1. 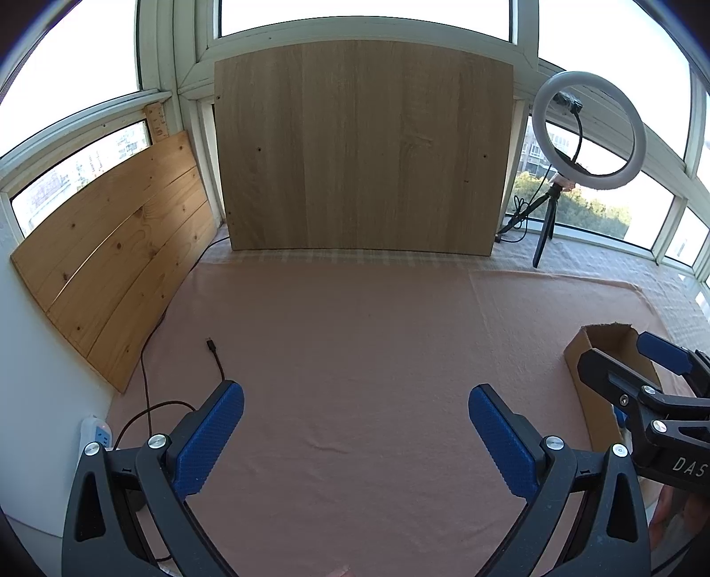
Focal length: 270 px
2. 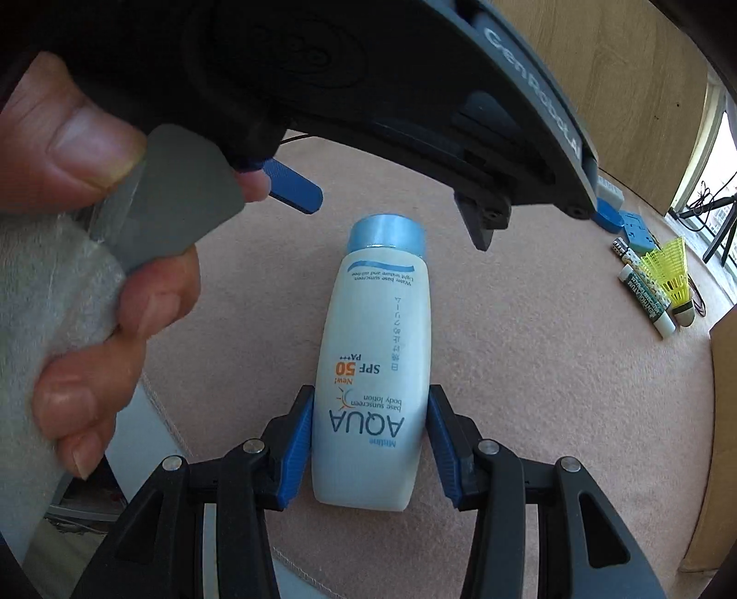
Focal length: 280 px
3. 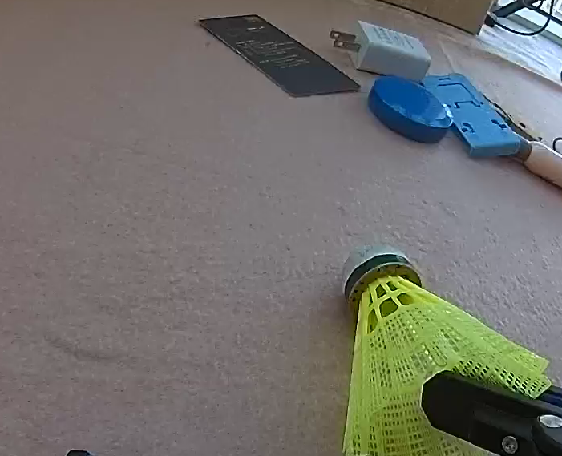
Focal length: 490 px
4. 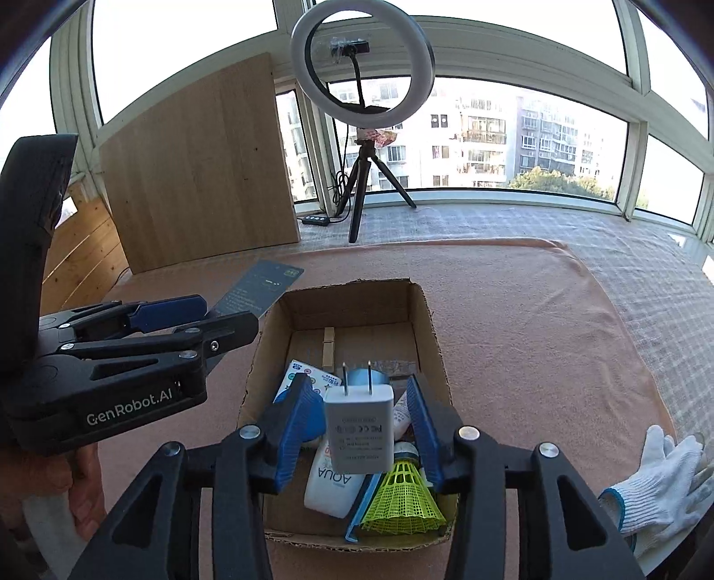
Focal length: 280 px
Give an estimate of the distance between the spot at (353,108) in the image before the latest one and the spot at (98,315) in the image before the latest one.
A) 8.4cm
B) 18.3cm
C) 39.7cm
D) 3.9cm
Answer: B) 18.3cm
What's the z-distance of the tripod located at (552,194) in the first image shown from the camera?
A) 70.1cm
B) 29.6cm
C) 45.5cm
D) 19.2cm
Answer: C) 45.5cm
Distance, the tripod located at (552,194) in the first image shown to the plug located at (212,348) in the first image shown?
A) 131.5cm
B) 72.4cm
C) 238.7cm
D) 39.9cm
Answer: B) 72.4cm
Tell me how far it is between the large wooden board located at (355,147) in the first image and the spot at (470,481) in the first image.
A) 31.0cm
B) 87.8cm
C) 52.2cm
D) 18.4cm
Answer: C) 52.2cm
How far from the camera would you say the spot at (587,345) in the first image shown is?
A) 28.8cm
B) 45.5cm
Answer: A) 28.8cm
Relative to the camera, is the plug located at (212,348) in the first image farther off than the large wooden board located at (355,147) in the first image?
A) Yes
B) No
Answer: B) No
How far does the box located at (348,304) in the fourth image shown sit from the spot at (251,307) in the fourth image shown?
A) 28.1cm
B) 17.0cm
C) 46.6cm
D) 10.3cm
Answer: B) 17.0cm
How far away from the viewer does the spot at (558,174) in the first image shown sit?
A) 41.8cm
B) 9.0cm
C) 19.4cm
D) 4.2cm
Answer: A) 41.8cm
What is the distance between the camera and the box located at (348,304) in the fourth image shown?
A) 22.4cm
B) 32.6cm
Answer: B) 32.6cm
